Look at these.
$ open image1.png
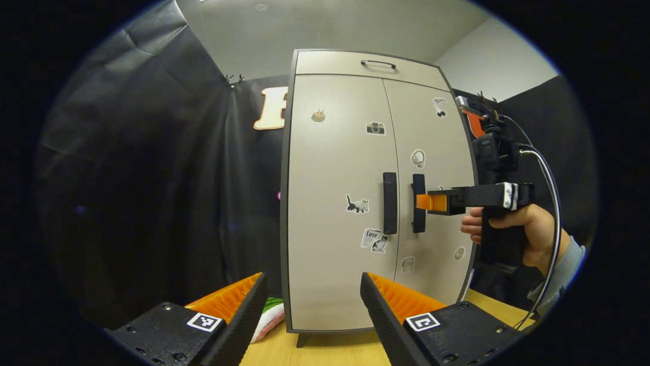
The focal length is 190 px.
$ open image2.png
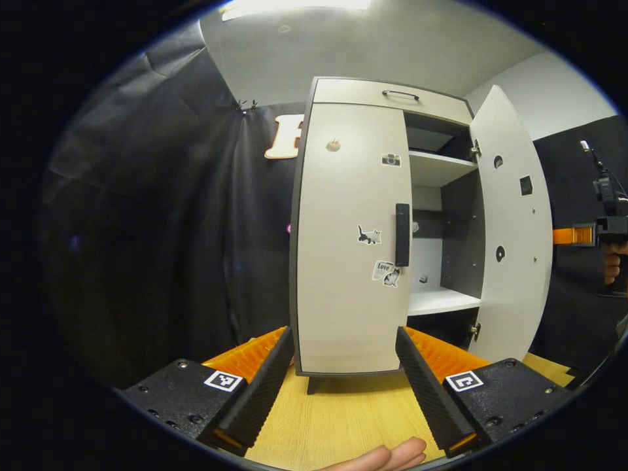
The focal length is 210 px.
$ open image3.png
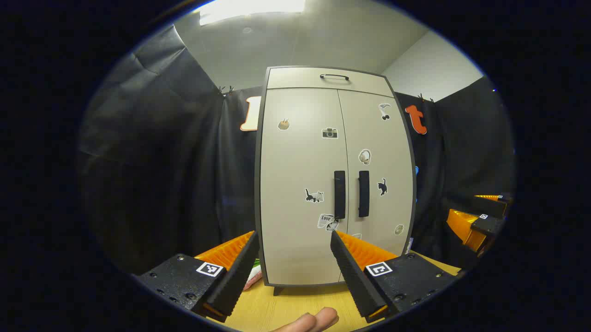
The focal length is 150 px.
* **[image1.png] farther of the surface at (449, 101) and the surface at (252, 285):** The surface at (449, 101)
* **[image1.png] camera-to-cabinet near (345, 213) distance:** 39.5 centimetres
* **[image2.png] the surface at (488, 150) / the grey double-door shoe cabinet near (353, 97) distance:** 40.0 centimetres
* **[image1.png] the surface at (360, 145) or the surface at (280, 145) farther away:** The surface at (280, 145)
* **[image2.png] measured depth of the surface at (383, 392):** 44.1 centimetres
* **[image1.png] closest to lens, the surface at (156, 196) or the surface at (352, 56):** The surface at (156, 196)
